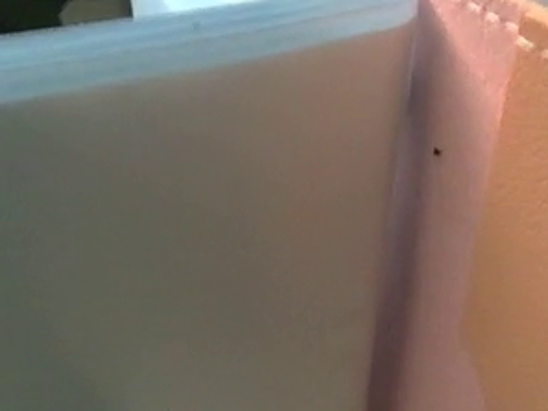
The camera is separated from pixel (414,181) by 9.0 cm.
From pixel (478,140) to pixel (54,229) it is 4.5 cm.
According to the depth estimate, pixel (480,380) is 9.7 cm from the camera.
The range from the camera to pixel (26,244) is 7.2 cm.
